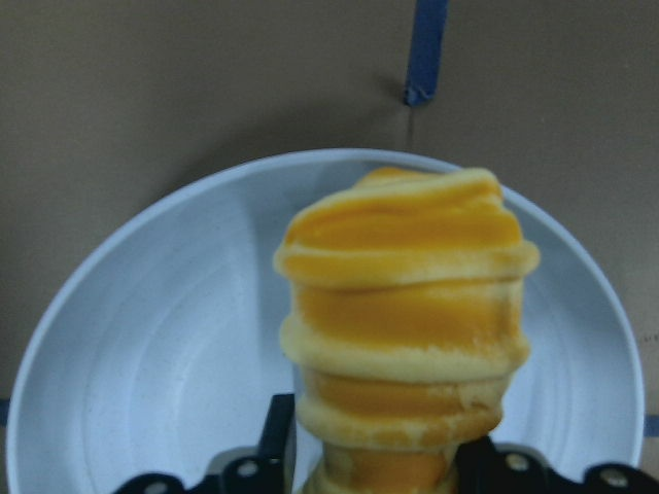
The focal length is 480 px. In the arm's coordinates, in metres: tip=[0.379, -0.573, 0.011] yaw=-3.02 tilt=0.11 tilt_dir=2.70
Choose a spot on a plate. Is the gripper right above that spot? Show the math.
Plate: at (154, 364)
Where the gripper would land: (361, 401)
Error right in the image: about -0.070 m
Error up in the image: about 0.021 m
Image right, in the arm's axes = (cos(yaw), sin(yaw)) = (cos(-3.02), sin(-3.02)) = (-0.993, -0.121)
Image up, in the arm's axes = (-sin(yaw), cos(yaw)) = (0.121, -0.993)
Move = error right * image right + error up * image up = -0.070 * (-0.993, -0.121) + 0.021 * (0.121, -0.993) = (0.072, -0.012) m
Target = tip + move = (0.379, -0.573) + (0.072, -0.012) = (0.451, -0.585) m
Distance to move = sqrt(0.072^2 + (-0.012)^2) = 0.073 m
Lined up (within 0.02 m)? 0.073 >= 0.02, so no
